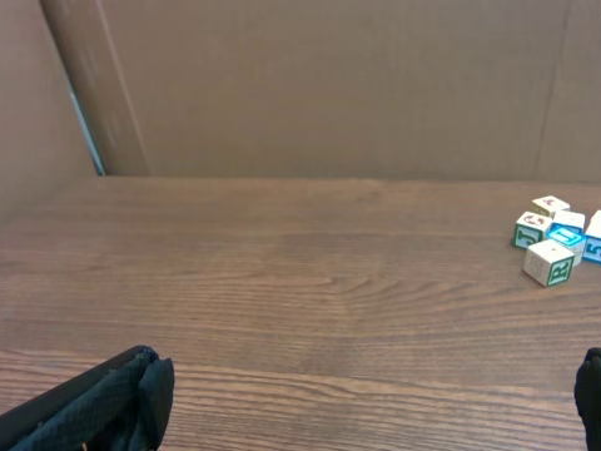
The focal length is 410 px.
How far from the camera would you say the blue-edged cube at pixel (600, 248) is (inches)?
16 in, roughly.
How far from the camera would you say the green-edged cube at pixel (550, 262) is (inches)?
15 in, roughly.
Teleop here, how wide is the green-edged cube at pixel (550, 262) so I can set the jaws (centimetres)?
Looks like 5 cm.
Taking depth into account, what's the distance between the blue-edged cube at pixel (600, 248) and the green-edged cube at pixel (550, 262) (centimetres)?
Somewhere around 8 cm.
